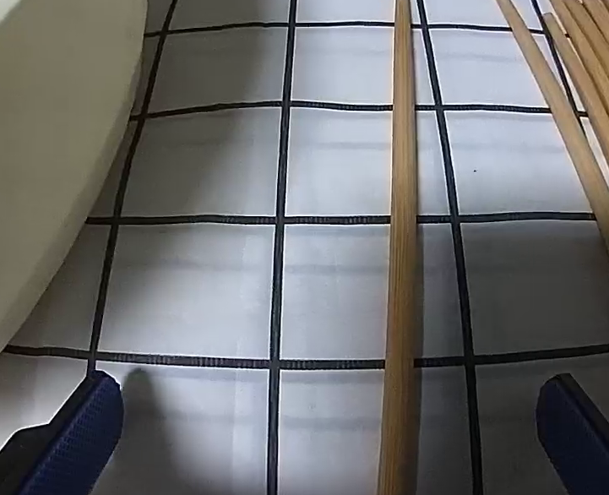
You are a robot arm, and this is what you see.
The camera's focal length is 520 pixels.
Check whether pixel (x=360, y=458) lies at a greater depth than pixel (x=323, y=136). Write 1 for yes and 0 for no.
0
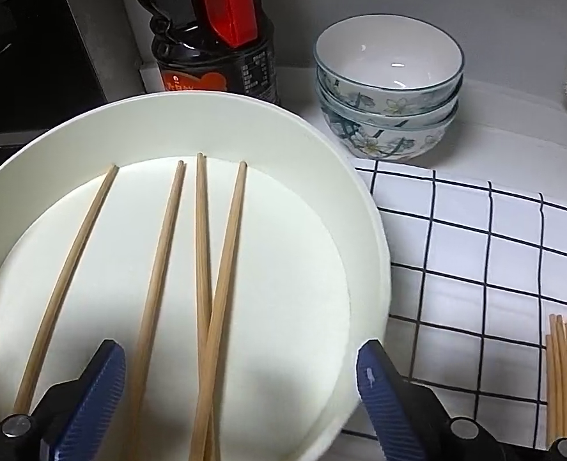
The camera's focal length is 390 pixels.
Check whether pixel (x=435, y=424) lies at a greater depth than pixel (x=275, y=458). Write 1 for yes and 0 for no.
0
